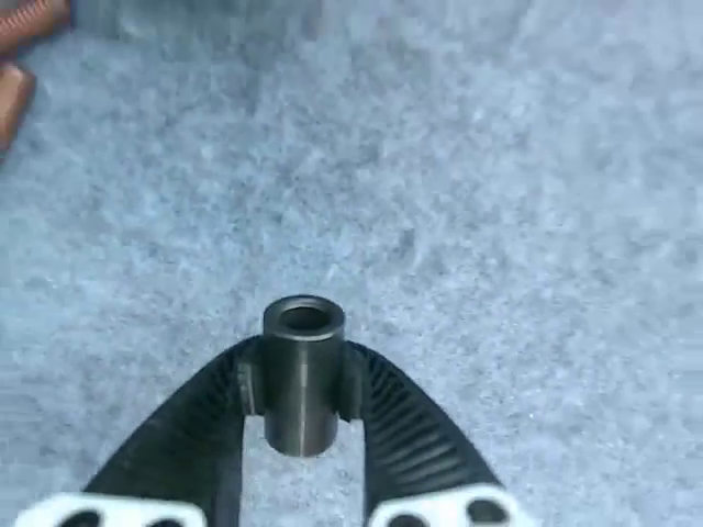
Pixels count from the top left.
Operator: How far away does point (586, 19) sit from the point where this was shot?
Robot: around 5.4 in
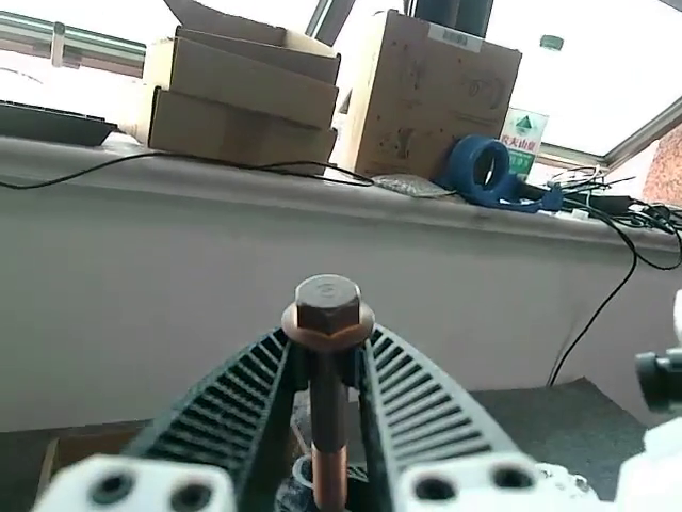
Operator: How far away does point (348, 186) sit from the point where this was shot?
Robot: around 18.7 in
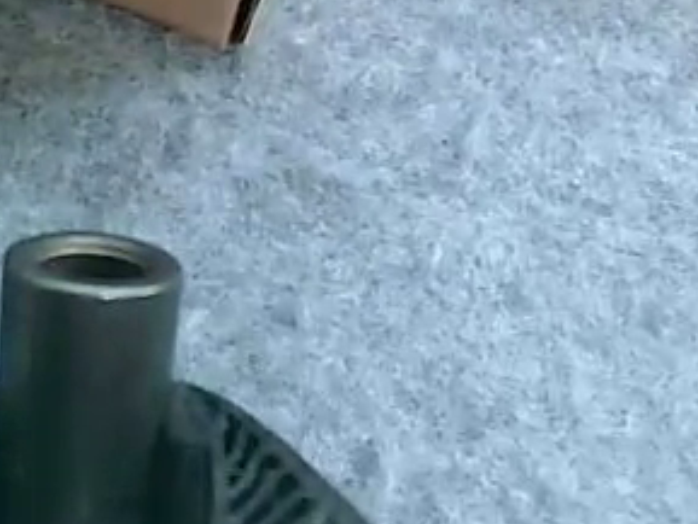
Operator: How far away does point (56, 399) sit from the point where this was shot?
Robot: around 4.3 in
